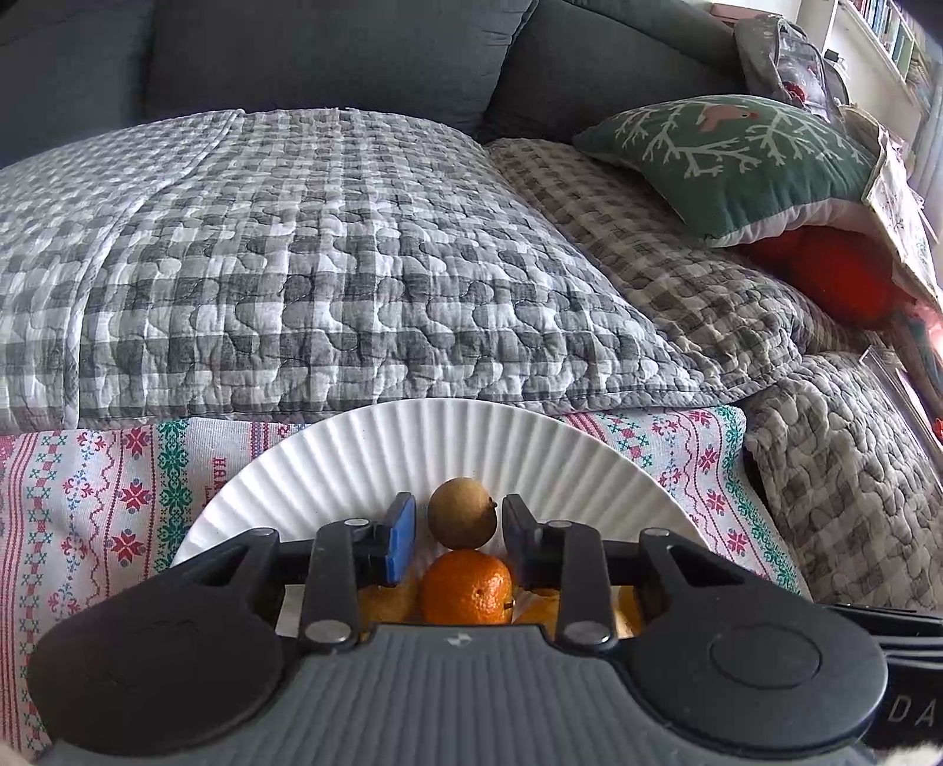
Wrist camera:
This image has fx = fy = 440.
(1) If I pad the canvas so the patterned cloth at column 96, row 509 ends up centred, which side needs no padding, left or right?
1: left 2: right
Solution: 2
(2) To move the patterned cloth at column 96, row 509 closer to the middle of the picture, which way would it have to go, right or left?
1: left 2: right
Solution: 2
